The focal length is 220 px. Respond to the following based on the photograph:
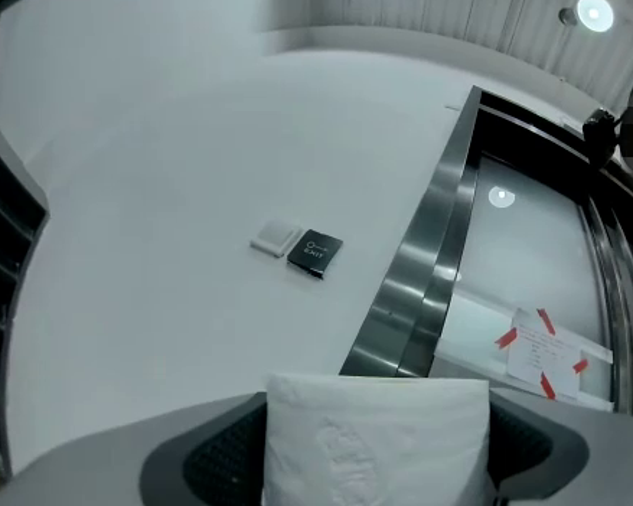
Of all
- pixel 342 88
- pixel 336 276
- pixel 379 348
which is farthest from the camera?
pixel 342 88

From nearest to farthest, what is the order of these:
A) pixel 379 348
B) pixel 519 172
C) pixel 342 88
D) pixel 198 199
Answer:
pixel 379 348, pixel 198 199, pixel 519 172, pixel 342 88

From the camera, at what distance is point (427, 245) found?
0.376 m

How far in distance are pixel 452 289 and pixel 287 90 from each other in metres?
1.382

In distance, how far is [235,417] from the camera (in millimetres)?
71

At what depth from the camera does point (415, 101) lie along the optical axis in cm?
98.1

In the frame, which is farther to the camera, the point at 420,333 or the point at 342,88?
the point at 342,88

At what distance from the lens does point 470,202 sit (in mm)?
733

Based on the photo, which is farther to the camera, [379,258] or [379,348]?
[379,258]

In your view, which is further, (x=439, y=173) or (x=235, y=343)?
(x=439, y=173)

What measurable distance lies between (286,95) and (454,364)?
1437 mm

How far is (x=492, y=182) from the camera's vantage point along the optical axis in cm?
81.2

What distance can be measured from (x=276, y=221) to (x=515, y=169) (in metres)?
1.293

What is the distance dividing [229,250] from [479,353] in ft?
2.193

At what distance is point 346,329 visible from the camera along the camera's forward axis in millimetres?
354

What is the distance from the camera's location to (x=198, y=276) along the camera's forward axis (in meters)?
0.471

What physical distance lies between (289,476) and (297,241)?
1.402 ft

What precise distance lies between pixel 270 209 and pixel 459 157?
1.864 feet

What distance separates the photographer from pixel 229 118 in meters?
0.996

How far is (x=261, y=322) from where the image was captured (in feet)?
1.272

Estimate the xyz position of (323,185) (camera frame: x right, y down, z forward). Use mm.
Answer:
(15, -180, 582)

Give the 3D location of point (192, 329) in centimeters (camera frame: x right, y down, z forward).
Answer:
(-24.7, 13.9, 40.0)

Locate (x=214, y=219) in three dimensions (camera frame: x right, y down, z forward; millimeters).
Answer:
(-264, -88, 566)
